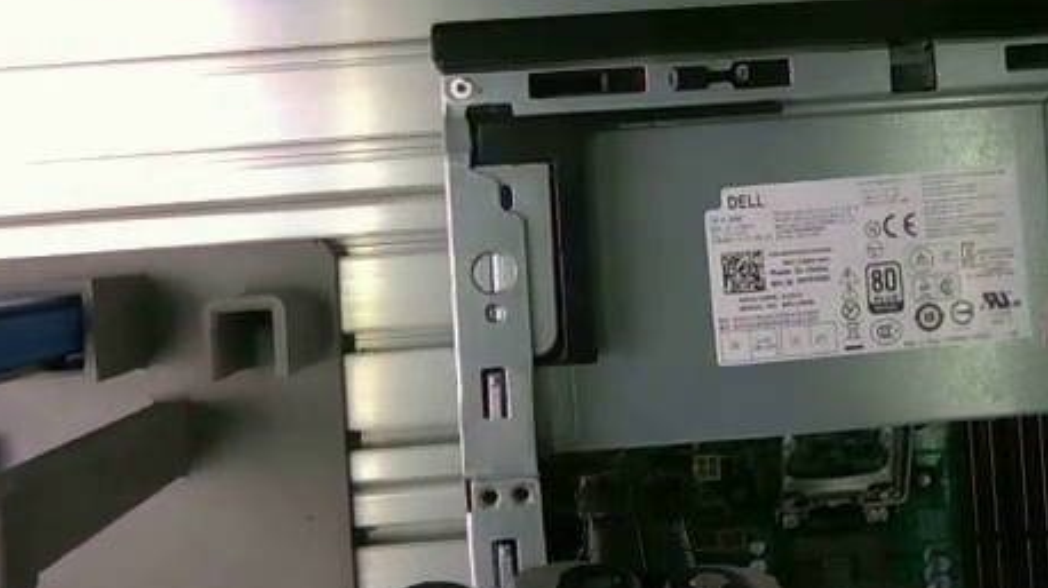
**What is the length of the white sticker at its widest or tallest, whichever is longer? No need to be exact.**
about 3 inches

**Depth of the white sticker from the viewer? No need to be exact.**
about 9 inches

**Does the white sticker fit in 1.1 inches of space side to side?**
no

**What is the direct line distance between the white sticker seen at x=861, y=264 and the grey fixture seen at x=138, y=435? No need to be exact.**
about 10 inches

